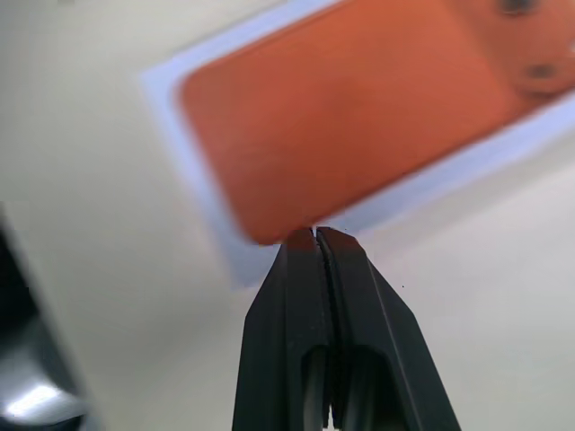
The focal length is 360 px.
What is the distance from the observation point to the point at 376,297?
2.65 inches

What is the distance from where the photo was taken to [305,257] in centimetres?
7.7

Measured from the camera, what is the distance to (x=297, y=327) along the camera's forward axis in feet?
0.201

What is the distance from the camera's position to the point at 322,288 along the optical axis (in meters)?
0.070

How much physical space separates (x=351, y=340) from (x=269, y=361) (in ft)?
0.046

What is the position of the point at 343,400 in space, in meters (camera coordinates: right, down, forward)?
(0.011, 0.034, 0.065)

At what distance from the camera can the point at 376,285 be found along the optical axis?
7.0 centimetres

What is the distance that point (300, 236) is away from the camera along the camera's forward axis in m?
0.086

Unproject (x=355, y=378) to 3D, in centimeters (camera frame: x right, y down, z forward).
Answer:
(1.3, 2.8, 6.1)

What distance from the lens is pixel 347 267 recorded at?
7.3 centimetres

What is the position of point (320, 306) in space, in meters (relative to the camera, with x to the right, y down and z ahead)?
(0.007, 0.017, 0.065)

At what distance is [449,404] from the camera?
55 millimetres

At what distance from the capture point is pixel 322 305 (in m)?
0.066
